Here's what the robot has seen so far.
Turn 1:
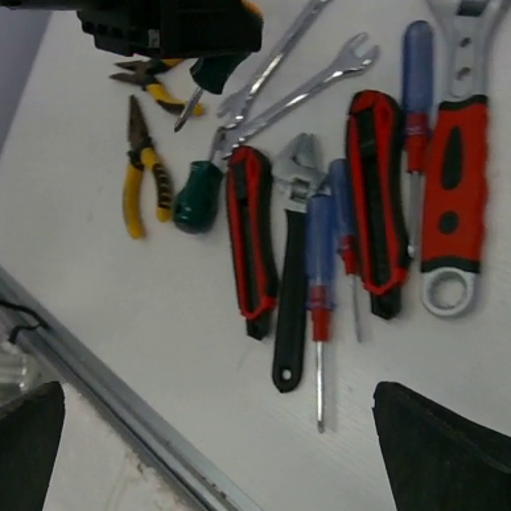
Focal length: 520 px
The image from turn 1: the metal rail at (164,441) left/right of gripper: left
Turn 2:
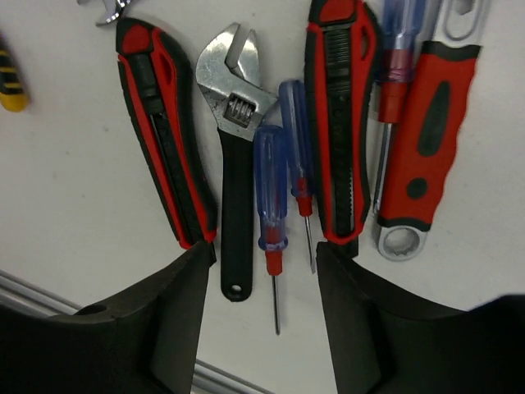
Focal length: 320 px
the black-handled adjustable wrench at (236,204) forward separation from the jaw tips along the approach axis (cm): 6
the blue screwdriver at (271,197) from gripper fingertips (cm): 6
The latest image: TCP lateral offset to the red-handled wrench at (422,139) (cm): right by 9
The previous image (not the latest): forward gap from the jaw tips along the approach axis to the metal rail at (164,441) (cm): 13
